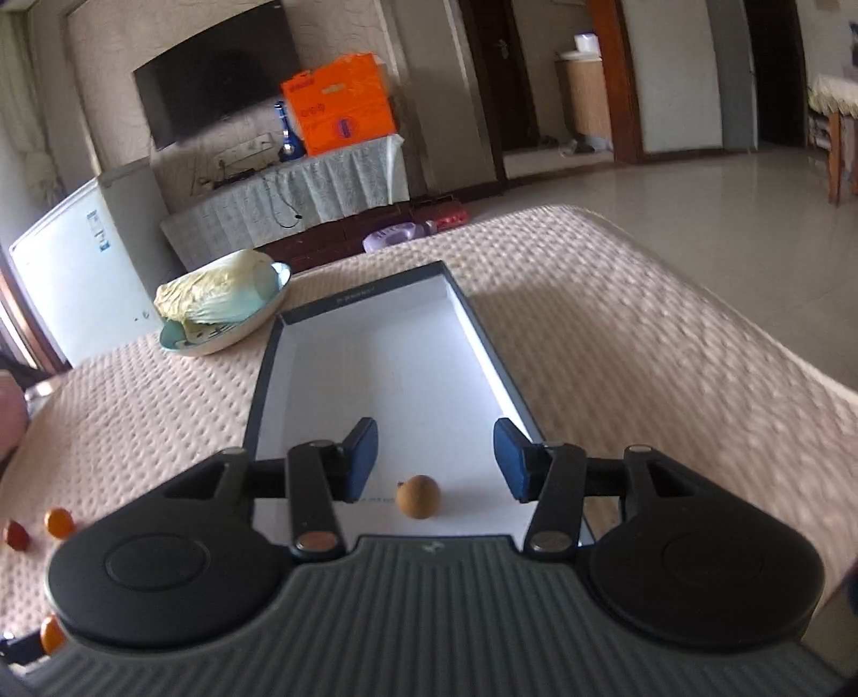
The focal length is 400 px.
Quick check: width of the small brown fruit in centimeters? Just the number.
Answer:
2.5
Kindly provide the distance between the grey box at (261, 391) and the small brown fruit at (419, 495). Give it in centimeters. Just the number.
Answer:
15.7
